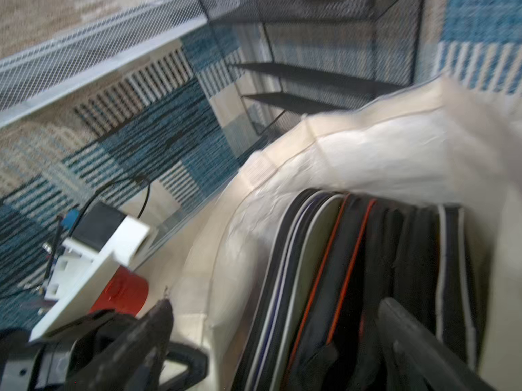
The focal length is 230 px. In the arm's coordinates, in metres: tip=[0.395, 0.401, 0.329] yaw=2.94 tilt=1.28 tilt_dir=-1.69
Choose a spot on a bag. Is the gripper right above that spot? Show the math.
Bag: pixel (324, 267)
Where the gripper would land: (318, 376)
Gap right in the image ≈ 0.017 m
Gap up in the image ≈ 0.084 m
Image right, in the arm's axes = (cos(yaw), sin(yaw)) = (cos(2.94), sin(2.94)) = (-0.980, 0.200)
Image up, in the arm's axes = (-sin(yaw), cos(yaw)) = (-0.200, -0.980)
Move = gap right × image right + gap up × image up = 0.017 × (-0.980, 0.200) + 0.084 × (-0.200, -0.980) = (-0.033, -0.079) m
Target = tip + move = (0.395, 0.401) + (-0.033, -0.079) = (0.362, 0.322) m
Distance to move = √((-0.033)² + (-0.079)²) = 0.086 m
Lined up (within 0.02 m)? 0.086 ≥ 0.02, so no
